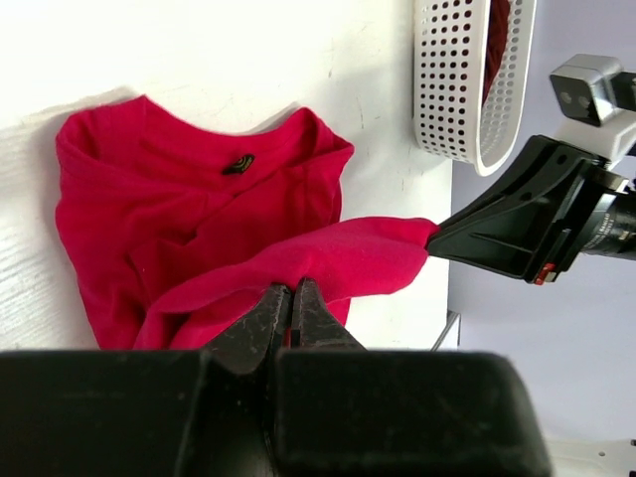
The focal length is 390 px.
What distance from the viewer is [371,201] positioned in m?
0.43

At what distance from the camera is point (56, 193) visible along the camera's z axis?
7.15 inches

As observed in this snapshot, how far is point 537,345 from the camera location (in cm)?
77.3

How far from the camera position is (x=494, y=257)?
0.30m

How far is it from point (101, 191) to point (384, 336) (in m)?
0.43

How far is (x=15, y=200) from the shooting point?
169mm

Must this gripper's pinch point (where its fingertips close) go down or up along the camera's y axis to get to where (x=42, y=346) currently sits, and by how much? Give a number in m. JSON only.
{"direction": "down", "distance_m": 0.034}

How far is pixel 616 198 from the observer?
0.29m

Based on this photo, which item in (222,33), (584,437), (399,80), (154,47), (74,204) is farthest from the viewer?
(584,437)

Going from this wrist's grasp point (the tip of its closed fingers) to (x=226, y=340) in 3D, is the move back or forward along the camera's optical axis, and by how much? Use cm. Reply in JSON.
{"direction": "back", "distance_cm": 6.4}

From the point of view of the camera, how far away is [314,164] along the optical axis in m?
0.31

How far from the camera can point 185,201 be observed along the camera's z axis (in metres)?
0.23

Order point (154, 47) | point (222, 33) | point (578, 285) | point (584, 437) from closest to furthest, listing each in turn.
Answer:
point (154, 47) < point (222, 33) < point (578, 285) < point (584, 437)

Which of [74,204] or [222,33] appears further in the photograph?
[222,33]

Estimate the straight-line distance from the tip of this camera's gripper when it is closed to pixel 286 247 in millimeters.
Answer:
19

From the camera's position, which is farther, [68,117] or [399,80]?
[399,80]

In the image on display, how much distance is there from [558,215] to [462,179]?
42.8cm

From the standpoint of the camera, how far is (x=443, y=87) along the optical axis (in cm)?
42.7

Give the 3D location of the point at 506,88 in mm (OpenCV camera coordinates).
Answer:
(292, -229, 576)

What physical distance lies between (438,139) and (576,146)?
7.11 inches

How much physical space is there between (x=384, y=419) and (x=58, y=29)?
21.1 cm

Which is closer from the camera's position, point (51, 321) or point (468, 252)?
point (51, 321)

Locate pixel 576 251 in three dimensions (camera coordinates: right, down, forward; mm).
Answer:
(195, 7, 283)

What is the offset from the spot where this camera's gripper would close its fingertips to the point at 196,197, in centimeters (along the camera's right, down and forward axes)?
(-6.3, -4.4, 8.4)

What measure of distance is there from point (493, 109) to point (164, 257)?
555 millimetres

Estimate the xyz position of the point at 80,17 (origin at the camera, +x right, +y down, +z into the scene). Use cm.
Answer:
(-10.4, -10.2, 17.6)

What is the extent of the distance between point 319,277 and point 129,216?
11.1 centimetres
